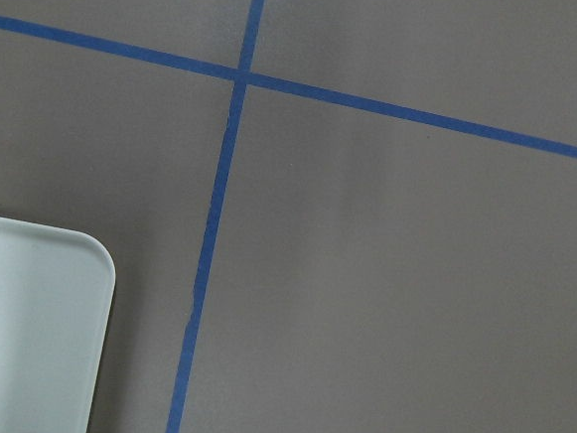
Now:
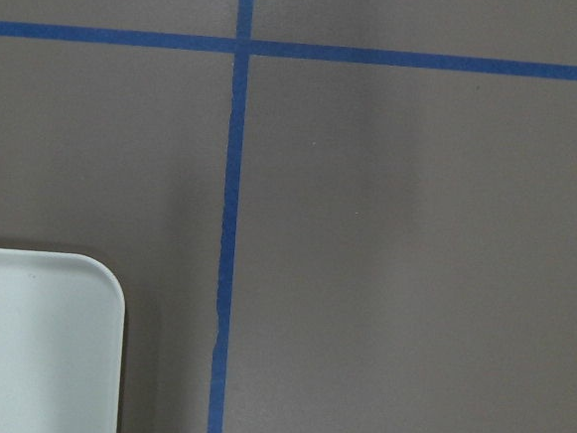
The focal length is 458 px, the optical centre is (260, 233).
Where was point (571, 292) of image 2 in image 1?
[482, 311]
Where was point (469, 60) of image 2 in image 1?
[423, 114]
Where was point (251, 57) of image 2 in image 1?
[248, 86]
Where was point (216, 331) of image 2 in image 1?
[191, 311]
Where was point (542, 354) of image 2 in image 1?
[454, 358]
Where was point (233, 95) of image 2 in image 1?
[229, 116]
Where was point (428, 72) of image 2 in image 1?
[390, 119]
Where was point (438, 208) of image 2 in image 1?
[385, 230]
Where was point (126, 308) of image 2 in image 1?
[116, 283]
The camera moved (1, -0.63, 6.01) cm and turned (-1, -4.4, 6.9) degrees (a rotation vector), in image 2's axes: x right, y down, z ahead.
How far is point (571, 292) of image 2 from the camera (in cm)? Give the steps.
Match in image 1: (482, 311)
Lens distortion: small
Corrected for the turn = (482, 311) rotated by (1, 4.4, -6.9) degrees = (534, 275)
Parallax in x = 534 − 571 = -37 px
Pixels from centre = 534 − 260 = 274 px
Depth = (focal length × move right − pixels from centre × move ahead) ÷ parallax = (458 × 1 − 274 × 6.01) ÷ (-37) = (458 − 1646.74) ÷ (-37) = -1188.74 ÷ (-37) = 32.1 cm
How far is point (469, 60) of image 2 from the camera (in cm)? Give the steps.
Match in image 1: (423, 114)
Lens distortion: small
Corrected for the turn = (423, 114) rotated by (1, 4.4, -6.9) degrees = (448, 80)
Parallax in x = 448 − 469 = -21 px
Pixels from centre = 448 − 260 = 188 px
Depth = (focal length × move right − pixels from centre × move ahead) ÷ parallax = (458 × 1 − 188 × 6.01) ÷ (-21) = (458 − 1129.88) ÷ (-21) = -671.88 ÷ (-21) = 32.0 cm
